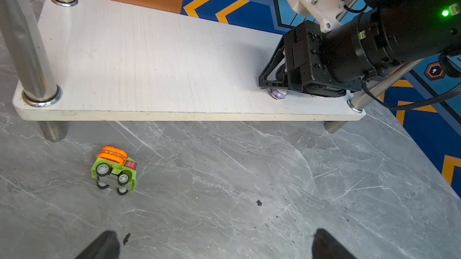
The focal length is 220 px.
<question>Please estimate how far the tipped-over car @ <114, 170> lies ahead of the gripper tips along its pointing axis. (in cm)</question>
<answer>About 12.2 cm</answer>
<question>The tipped-over car @ <114, 170> - right of the hand or not?</question>
<answer>Nope</answer>
